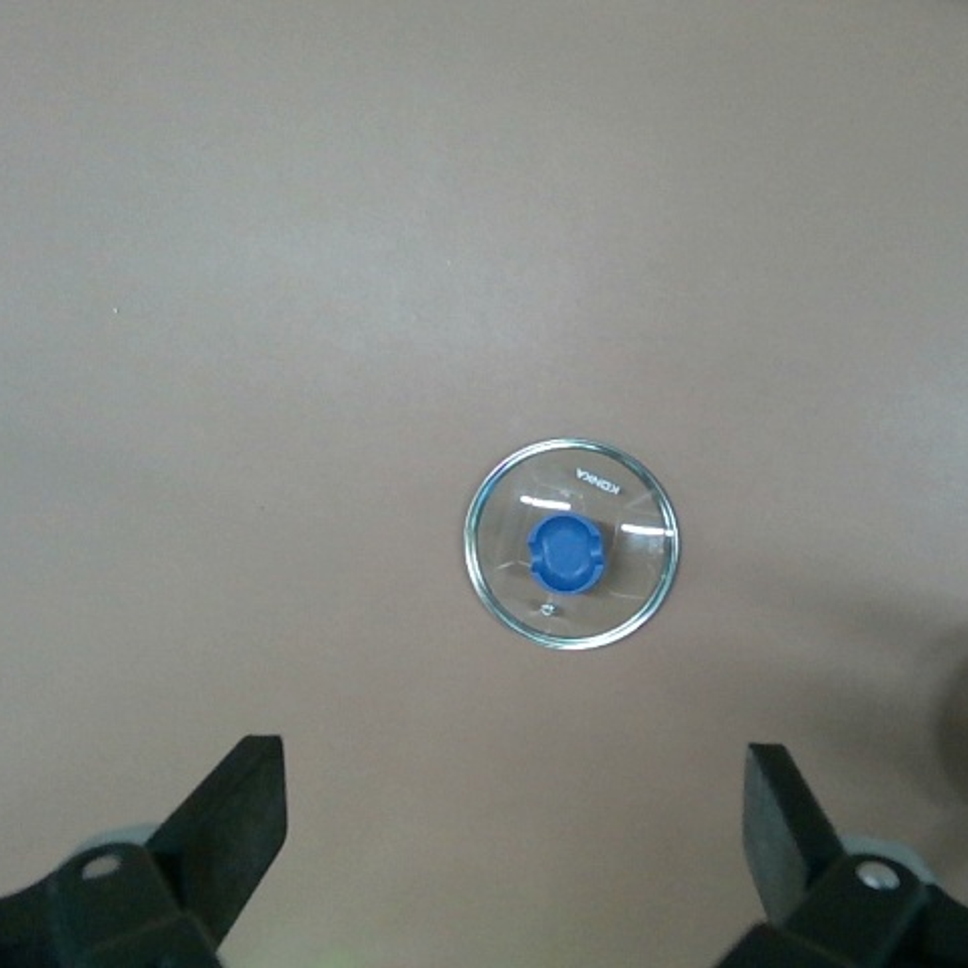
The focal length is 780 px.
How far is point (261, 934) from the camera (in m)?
0.695
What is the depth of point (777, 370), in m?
0.615
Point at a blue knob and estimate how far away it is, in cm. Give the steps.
Position in the image: (565, 543)
Opposite edges: (566, 513), (566, 593)
Span in the image = 593 - 513 = 80 px
Actual span ~ 6.0 cm
Distance = focal length * actual span / span in the image = 780 * 6.0 / 80 = 58.5 cm
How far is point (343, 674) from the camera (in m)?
0.666
